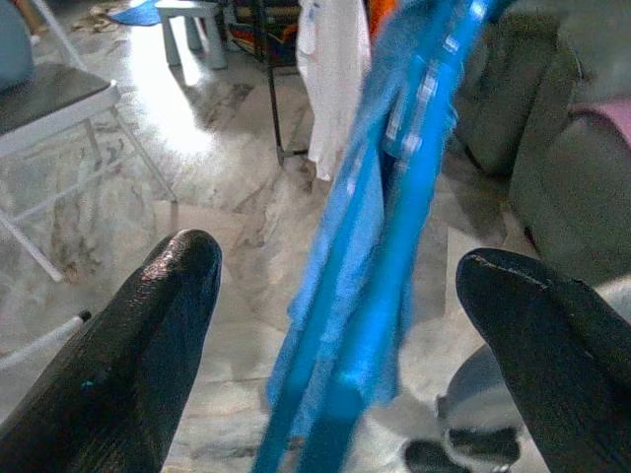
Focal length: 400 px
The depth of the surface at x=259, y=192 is 136.0 cm.
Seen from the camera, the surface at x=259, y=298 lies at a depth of 105.4 cm.
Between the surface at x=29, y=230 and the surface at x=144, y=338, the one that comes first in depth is the surface at x=144, y=338.
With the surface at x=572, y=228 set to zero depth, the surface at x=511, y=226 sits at 27.9 cm.
